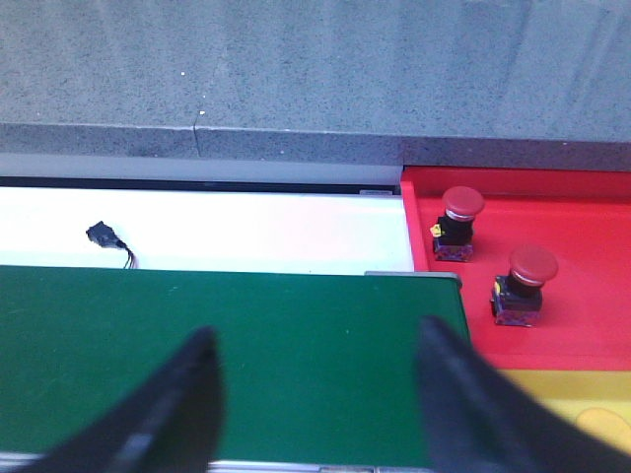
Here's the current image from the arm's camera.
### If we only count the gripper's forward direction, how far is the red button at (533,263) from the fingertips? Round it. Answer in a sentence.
The approach-axis offset between the TCP and the red button at (533,263) is 25 centimeters.

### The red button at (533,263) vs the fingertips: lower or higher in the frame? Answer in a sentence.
The red button at (533,263) is higher in the frame.

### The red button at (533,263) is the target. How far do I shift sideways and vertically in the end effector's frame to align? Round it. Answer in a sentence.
It's 18 centimeters right and 9 centimeters down in the gripper's frame.

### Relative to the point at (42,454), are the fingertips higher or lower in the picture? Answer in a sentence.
In the picture, the fingertips appear higher than the point at (42,454).

